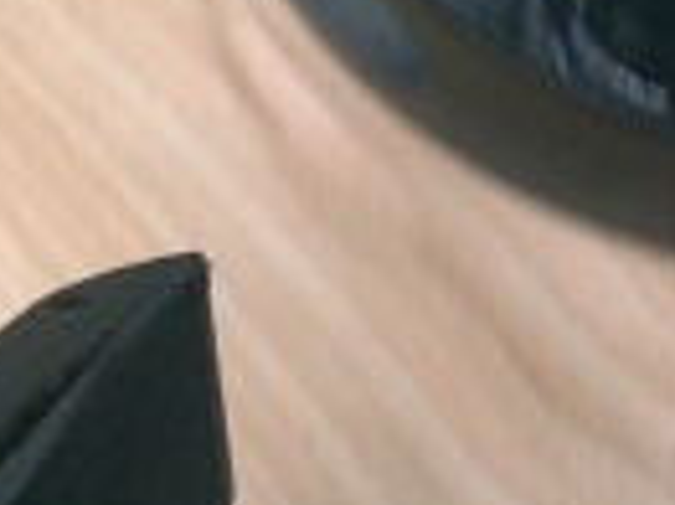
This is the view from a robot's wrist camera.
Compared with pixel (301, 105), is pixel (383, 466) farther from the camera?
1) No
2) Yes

1)

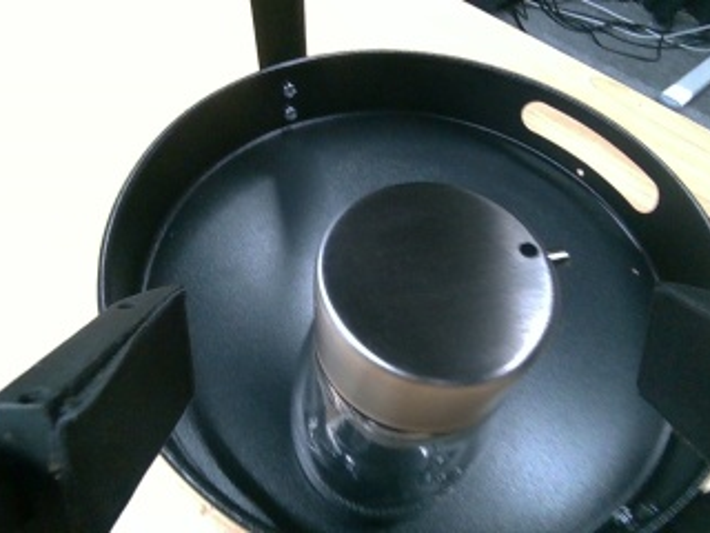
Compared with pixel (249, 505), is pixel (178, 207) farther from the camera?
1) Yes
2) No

1)

